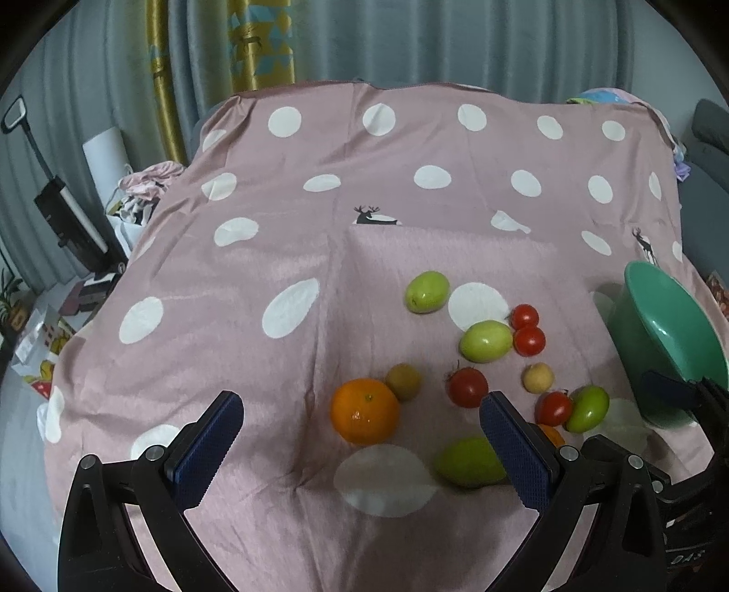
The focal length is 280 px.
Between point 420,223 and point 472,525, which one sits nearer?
point 472,525

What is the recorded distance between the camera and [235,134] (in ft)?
1.47

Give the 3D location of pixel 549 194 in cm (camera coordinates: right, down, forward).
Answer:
(37.6, -23.4, 43.7)

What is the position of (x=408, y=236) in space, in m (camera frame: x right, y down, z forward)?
(0.053, -0.086, 0.313)

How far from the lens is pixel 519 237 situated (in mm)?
308

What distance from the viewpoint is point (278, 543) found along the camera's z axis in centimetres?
11.9

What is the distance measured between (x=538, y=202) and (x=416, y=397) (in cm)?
45.6

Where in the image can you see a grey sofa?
[711, 132]

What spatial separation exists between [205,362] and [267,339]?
6.5 centimetres

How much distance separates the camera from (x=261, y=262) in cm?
31.5

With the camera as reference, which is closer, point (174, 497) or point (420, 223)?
point (174, 497)

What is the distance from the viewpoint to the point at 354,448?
180 mm

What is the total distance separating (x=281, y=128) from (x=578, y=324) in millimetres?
592

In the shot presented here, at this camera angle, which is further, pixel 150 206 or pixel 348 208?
pixel 150 206

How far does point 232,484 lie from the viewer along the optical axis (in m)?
0.14

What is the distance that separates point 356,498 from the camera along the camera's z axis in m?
0.13

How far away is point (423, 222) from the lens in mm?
379

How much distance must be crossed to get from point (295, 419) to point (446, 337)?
0.15 meters
